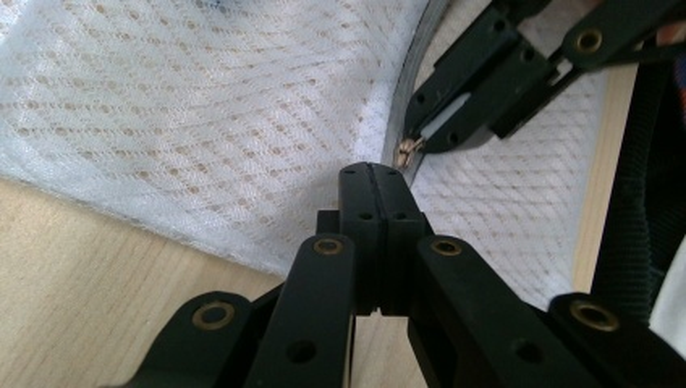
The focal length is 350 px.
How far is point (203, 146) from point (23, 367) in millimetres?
68

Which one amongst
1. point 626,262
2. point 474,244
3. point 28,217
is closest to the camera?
point 28,217

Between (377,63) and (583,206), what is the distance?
102 mm

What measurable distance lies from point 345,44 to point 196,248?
0.08m

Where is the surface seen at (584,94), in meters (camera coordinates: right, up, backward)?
(0.104, 0.043, -0.149)

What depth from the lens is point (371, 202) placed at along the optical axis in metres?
0.07

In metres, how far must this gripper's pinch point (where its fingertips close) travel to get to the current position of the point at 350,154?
0.02

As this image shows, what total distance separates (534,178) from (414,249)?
0.311ft

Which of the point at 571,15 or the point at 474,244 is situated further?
the point at 571,15

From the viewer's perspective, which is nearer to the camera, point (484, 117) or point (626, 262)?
point (484, 117)

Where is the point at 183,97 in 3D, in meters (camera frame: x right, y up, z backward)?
(-0.046, 0.028, -0.100)

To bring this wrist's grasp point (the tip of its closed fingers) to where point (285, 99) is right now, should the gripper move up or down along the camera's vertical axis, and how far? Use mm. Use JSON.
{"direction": "up", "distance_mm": 32}

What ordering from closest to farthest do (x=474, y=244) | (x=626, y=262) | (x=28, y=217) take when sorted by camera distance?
(x=28, y=217) → (x=474, y=244) → (x=626, y=262)

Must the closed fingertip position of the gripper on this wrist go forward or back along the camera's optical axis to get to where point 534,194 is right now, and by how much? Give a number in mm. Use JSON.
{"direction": "forward", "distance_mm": 20}

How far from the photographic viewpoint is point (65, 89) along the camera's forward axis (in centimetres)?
9.1

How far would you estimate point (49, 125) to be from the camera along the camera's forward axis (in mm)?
89

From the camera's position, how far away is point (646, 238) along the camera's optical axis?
149mm

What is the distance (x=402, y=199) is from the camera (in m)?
0.07

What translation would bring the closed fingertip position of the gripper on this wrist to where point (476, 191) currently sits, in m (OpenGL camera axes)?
(0.038, 0.003, -0.013)

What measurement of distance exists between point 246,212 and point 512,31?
85 millimetres

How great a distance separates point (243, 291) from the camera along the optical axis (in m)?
0.10

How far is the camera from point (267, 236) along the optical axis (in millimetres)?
102

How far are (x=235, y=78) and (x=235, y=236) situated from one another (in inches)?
1.88

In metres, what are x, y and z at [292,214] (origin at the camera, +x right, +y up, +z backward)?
(-0.015, -0.006, -0.105)

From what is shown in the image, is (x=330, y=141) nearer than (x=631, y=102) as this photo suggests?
Yes

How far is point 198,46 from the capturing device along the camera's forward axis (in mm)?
103

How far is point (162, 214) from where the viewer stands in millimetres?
95
